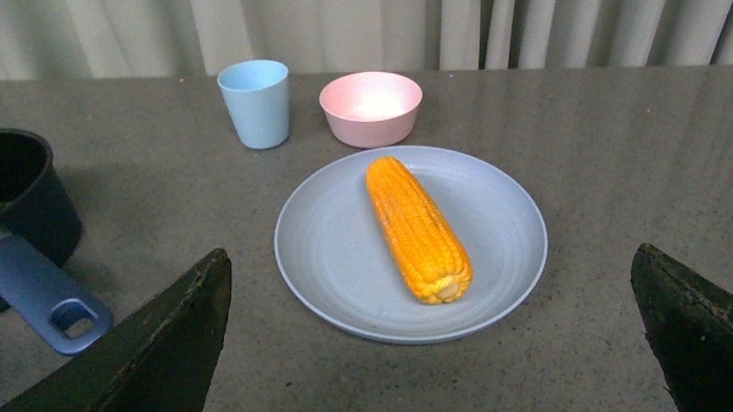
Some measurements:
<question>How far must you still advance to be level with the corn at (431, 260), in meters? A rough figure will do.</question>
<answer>About 0.19 m.</answer>
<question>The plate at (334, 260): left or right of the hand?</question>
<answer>Looks like left.</answer>
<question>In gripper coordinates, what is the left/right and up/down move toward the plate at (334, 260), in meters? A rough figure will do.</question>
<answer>The sideways and vertical offset from the gripper's axis to the plate at (334, 260) is 0.05 m to the left and 0.21 m down.</answer>
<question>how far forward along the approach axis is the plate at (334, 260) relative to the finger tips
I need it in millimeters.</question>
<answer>226 mm from the fingertips.</answer>
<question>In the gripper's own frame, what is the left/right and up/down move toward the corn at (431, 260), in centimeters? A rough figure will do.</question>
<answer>To center the corn at (431, 260) on the tool axis, the gripper moves 2 cm to the right and 17 cm down.</answer>
